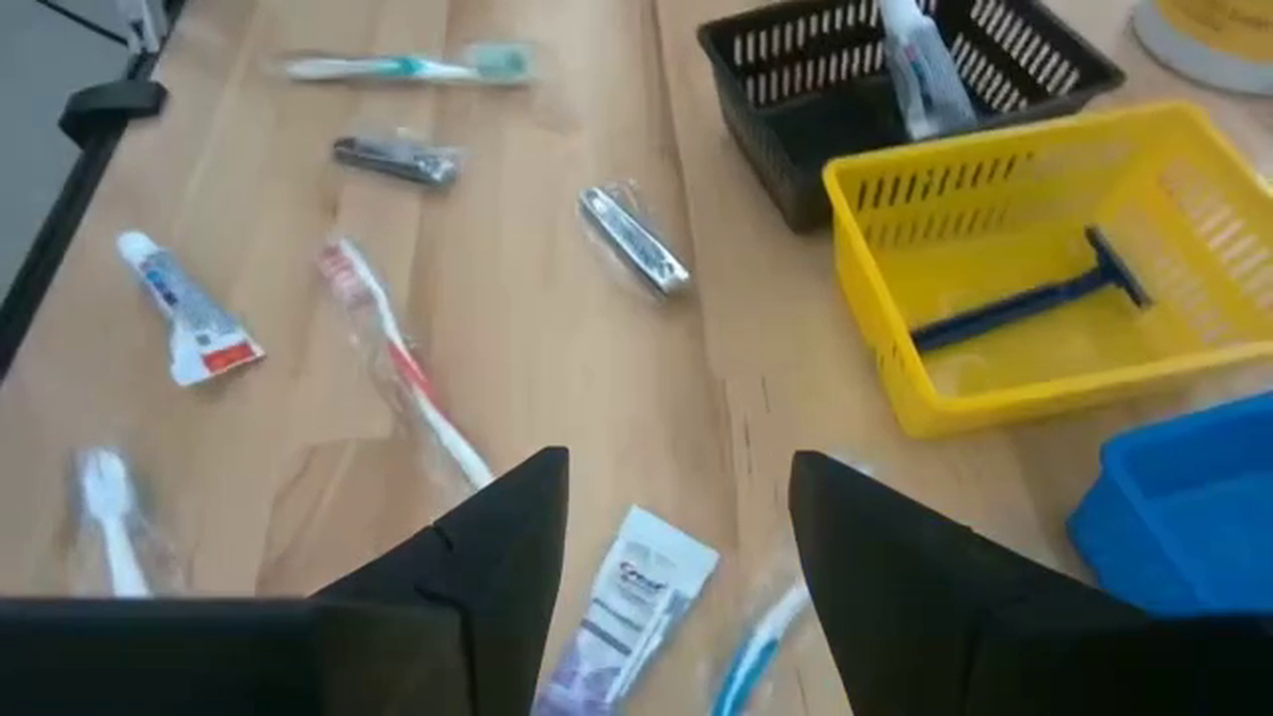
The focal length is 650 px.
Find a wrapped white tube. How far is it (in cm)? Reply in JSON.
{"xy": [635, 583], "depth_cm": 22.7}
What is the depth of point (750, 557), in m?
0.24
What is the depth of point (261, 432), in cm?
28.0
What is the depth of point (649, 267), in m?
0.29
